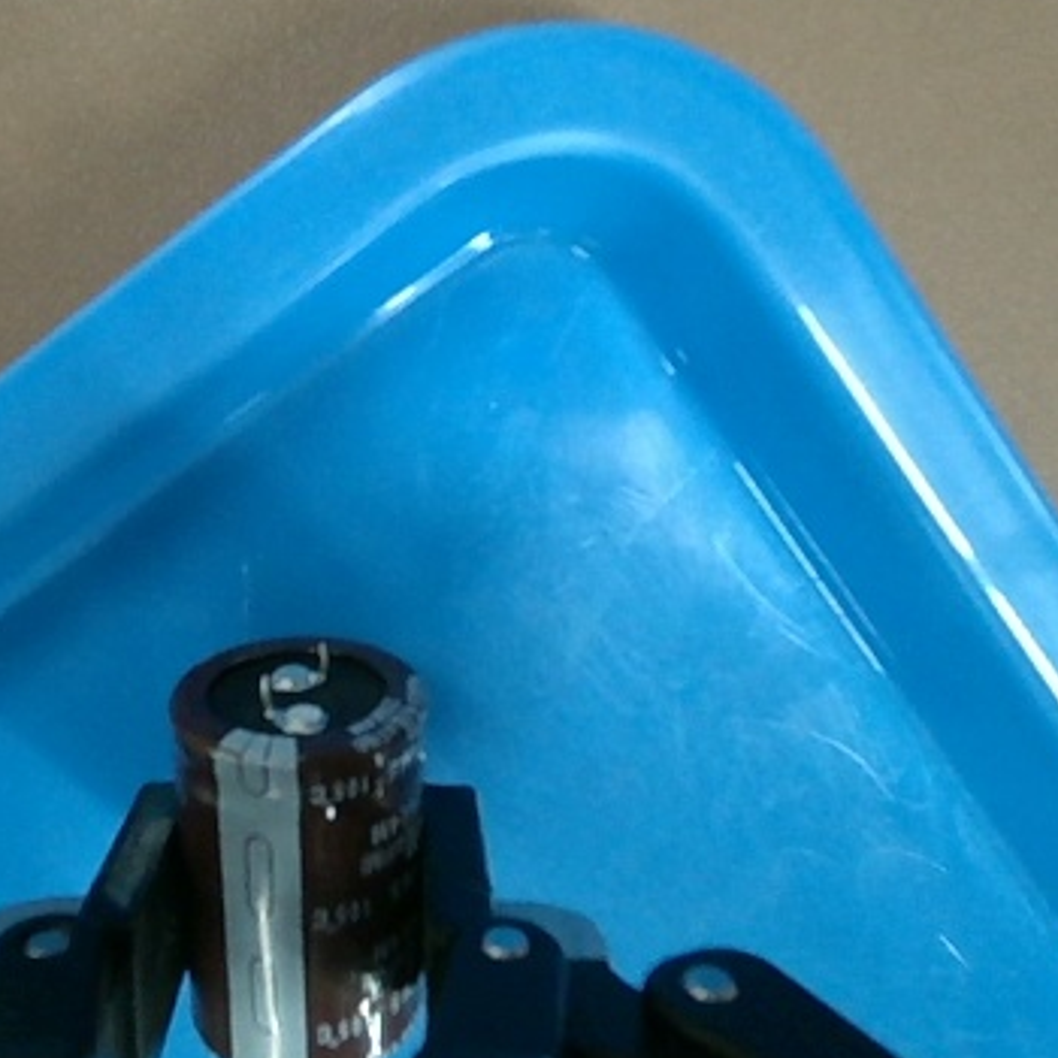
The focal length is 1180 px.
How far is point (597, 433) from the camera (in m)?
0.161
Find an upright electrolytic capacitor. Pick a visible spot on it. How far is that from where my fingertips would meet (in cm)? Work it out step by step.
Where the fingertips would meet: at (305, 894), depth ≈ 16.4 cm
Upright electrolytic capacitor: at (303, 878), depth ≈ 12.9 cm
Ahead = object depth - fingertip depth = 12.9 - 16.4 = -3.5 cm
Right of the fingertips ≈ 0.2 cm
Down from the fingertips ≈ -1.5 cm
Distance = √(ahead² + right² + down²) = √((-3.5)² + 0.2² + (-1.5)²) = 3.8 cm
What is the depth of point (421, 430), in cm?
16.1
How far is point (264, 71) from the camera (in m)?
0.153
